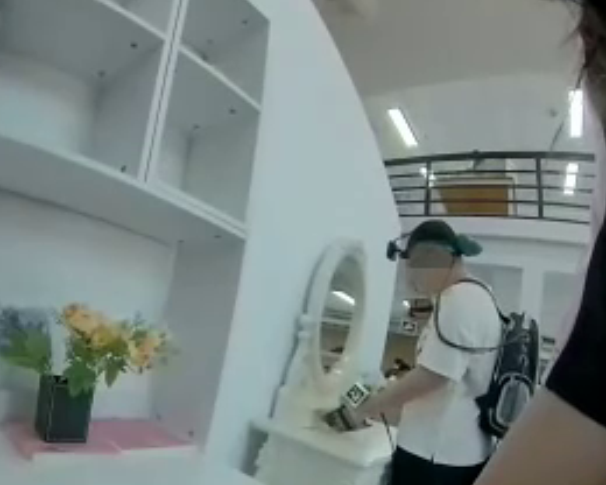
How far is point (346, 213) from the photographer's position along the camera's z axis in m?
1.926

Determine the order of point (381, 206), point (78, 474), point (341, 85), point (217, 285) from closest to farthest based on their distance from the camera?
point (78, 474) → point (217, 285) → point (341, 85) → point (381, 206)

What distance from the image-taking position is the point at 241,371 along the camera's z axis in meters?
1.171

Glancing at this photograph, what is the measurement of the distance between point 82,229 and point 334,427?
1.192 m

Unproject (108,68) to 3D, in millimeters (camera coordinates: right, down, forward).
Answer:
(-381, -419, 734)

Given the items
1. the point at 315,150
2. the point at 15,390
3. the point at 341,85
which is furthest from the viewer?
the point at 341,85

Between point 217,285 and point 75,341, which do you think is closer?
point 75,341

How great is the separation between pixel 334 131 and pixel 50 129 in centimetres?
139.8

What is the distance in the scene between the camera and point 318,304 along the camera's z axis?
61.09 inches

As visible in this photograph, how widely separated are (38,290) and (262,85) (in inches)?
28.92

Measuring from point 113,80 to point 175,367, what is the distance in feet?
2.329

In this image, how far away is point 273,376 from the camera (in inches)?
53.37

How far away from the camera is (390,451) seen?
1.295 meters

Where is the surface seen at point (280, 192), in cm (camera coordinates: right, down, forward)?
(-7.7, -18.4, 140.9)

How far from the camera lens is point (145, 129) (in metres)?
0.632

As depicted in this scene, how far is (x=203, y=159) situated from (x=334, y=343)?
47.47 inches

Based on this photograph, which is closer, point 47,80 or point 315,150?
point 47,80

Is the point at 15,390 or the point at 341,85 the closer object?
the point at 15,390

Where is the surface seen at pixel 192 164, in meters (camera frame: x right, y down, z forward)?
(-0.284, -0.224, 0.985)

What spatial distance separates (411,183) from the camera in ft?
17.124

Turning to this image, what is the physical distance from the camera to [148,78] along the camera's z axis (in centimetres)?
67.8

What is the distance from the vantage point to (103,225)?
2.484 feet

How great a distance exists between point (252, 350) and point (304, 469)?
1.516ft
